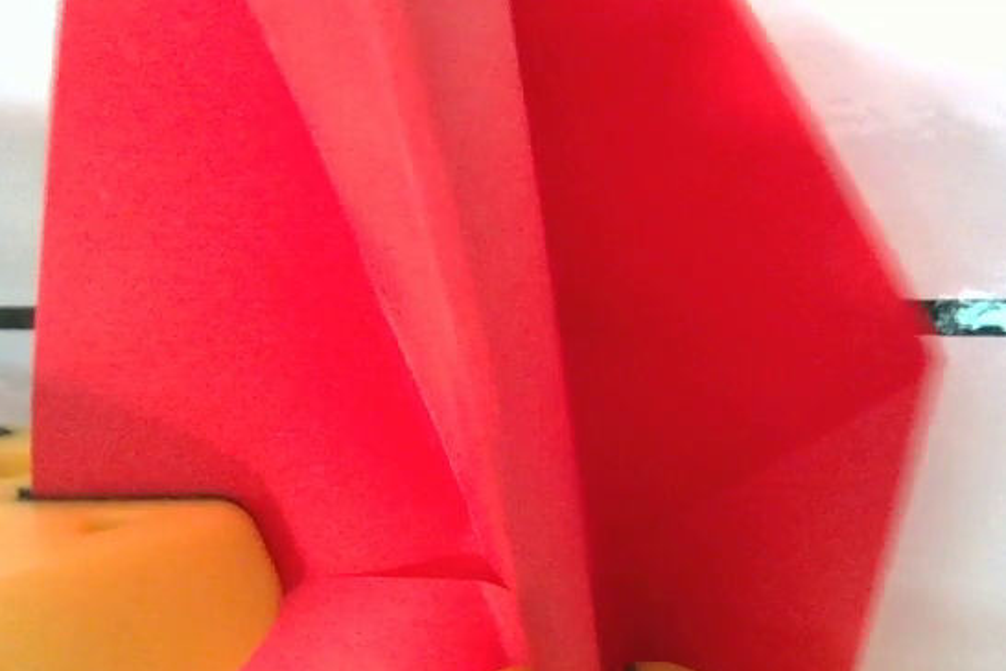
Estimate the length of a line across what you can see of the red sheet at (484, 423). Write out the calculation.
True size ≈ 11.5 cm
Opposite edges: (35, 423), (912, 423)
Size in pixels = 912 - 35 = 877 px
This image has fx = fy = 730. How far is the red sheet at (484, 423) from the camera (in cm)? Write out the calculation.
Depth = focal length · true size / size in pixels = 730 · 11.5 / 877 = 9.6 cm
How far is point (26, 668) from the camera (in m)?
0.065
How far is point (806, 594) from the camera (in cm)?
9.1
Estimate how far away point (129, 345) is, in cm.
9.9
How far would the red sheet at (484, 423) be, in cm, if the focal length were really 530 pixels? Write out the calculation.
Depth = focal length · true size / size in pixels = 530 · 11.5 / 877 = 6.9 cm
